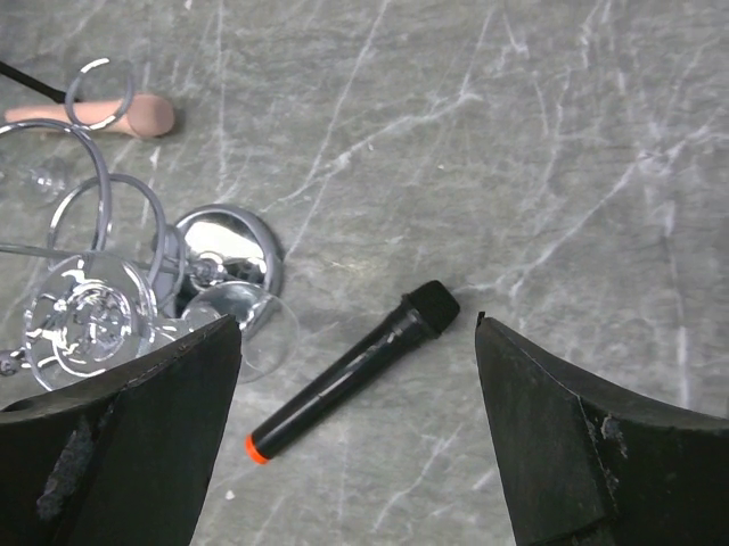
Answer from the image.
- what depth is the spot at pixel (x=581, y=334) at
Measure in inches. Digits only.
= 15.6
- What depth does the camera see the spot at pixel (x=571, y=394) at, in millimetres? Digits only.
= 81
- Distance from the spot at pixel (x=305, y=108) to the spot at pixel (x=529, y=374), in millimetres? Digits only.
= 451
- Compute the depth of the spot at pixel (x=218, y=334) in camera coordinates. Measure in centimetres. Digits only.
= 12.8
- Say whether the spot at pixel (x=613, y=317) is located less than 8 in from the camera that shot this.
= no
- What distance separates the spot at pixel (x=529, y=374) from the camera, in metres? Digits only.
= 0.096
